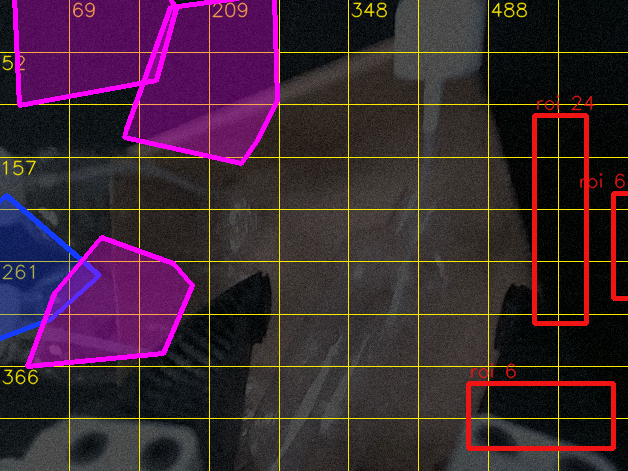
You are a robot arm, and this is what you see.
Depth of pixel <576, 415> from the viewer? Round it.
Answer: ~8 cm
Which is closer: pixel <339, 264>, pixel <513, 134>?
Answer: Pixel <513, 134>
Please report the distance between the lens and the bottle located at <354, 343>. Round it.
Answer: ~18 cm
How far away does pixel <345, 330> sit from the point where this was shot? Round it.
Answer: ~18 cm
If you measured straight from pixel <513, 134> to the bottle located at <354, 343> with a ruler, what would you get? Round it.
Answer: ~10 cm
